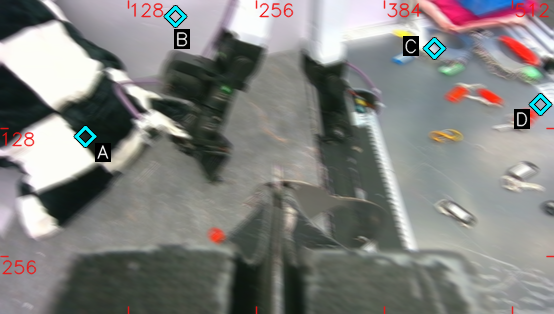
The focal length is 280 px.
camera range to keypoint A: 55.3 cm.
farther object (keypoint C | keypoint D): Keypoint C.
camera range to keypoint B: 77.5 cm.
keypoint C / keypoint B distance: 69.4 cm.
